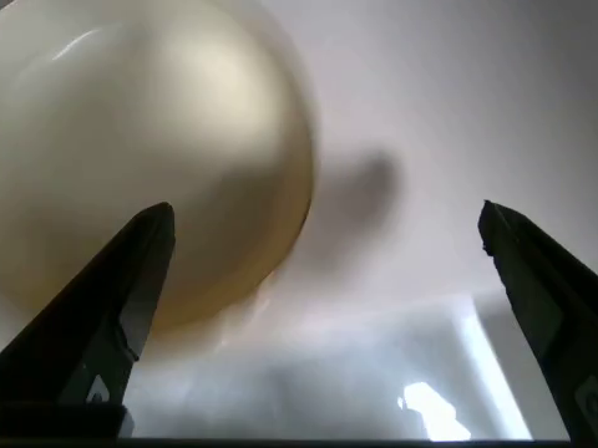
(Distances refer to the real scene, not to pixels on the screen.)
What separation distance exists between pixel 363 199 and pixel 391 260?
0.029 metres

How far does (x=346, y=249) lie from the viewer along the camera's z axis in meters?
0.176

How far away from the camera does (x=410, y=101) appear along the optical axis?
177 millimetres

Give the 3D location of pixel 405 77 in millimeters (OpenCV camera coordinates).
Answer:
(47, -64, 178)

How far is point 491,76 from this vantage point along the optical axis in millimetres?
176

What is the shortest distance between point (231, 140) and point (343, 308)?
0.088 m

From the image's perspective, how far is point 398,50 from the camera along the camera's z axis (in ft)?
0.586

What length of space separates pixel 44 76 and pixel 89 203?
0.197 feet

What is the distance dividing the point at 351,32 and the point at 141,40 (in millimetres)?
94

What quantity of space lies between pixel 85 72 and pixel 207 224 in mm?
86

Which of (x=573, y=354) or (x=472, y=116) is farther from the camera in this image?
(x=472, y=116)

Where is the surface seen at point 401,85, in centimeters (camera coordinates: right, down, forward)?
(4.5, -6.1, 17.8)

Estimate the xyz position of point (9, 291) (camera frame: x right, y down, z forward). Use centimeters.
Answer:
(-12.7, 3.0, 17.8)

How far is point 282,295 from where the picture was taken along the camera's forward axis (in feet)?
0.585

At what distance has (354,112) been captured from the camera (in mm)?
178

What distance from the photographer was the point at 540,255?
0.310 ft

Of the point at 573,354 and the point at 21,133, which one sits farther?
the point at 21,133

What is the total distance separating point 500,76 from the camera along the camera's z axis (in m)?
0.176

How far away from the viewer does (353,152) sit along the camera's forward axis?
178mm

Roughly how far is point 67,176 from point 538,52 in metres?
0.214
